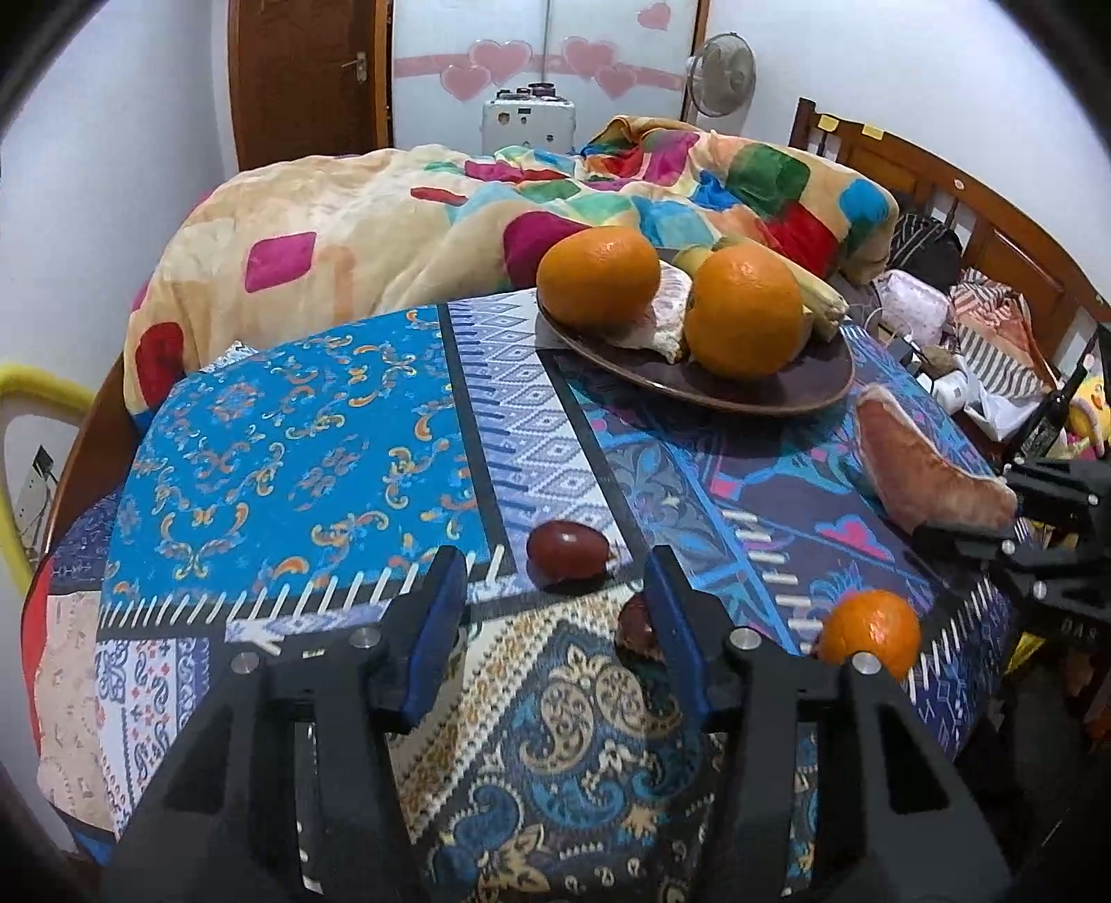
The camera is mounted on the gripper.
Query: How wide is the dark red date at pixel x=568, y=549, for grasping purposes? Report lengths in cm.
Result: Approximately 1.9 centimetres
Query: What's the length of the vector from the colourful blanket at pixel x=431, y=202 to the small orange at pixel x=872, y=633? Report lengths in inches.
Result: Approximately 22.9 inches
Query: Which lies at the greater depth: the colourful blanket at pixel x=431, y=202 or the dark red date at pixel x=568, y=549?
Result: The colourful blanket
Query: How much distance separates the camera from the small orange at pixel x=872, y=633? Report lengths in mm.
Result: Approximately 91 millimetres
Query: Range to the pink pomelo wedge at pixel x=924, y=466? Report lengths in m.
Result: Approximately 0.134 metres
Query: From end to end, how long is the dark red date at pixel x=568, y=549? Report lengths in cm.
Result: Approximately 2.6 centimetres
